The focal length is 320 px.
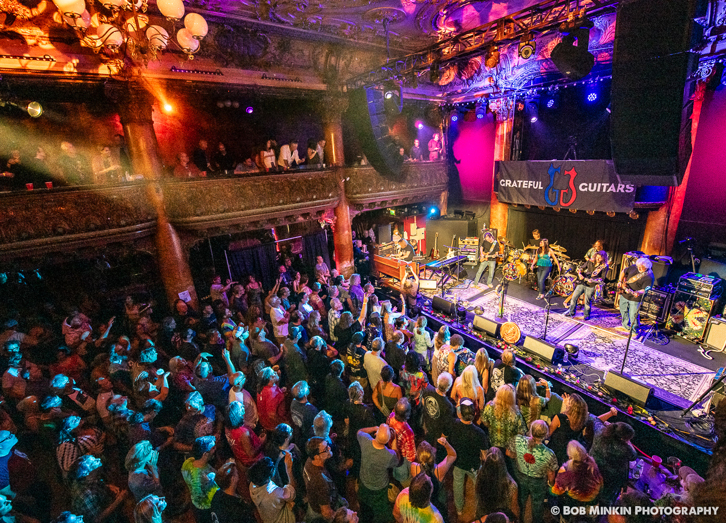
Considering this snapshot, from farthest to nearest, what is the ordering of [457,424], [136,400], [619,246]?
[619,246] > [136,400] > [457,424]

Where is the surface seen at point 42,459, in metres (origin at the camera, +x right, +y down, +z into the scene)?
(-4.21, 2.60, 4.21)

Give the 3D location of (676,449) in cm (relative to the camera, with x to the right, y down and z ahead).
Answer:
(399, 239, 409)

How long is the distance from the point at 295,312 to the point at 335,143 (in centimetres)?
581

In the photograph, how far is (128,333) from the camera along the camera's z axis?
23.7 feet

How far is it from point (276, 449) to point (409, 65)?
23.0ft

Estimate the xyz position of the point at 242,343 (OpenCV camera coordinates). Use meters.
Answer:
(-1.90, 1.29, 5.06)

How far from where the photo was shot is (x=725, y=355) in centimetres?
604

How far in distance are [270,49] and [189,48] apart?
4367 mm

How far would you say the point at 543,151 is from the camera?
1100 cm

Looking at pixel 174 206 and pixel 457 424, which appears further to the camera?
pixel 174 206

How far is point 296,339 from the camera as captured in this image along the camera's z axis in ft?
16.4

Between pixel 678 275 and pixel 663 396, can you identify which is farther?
pixel 678 275

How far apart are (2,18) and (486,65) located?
812 centimetres

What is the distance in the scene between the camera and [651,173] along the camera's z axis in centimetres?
423

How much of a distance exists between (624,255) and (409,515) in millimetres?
8722

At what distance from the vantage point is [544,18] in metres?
4.50

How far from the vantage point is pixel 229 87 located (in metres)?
7.85

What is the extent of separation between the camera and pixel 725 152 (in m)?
7.45

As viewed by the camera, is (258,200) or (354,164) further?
(354,164)

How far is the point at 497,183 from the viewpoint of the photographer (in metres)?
11.2

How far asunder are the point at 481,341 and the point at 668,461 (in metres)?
3.21

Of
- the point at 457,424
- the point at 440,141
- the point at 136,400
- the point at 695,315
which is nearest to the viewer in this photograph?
the point at 457,424
